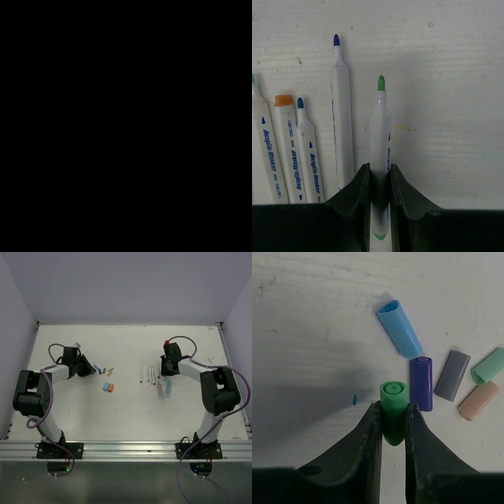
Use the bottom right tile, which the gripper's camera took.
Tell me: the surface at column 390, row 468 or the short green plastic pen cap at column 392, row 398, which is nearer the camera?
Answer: the short green plastic pen cap at column 392, row 398
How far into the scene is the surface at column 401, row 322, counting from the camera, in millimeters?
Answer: 146 millimeters
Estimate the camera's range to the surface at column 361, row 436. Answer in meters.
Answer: 0.103 meters
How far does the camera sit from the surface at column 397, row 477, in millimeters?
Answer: 194 millimeters
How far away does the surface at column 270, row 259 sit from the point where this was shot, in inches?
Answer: 4.8 inches
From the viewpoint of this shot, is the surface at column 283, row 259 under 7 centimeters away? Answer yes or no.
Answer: no
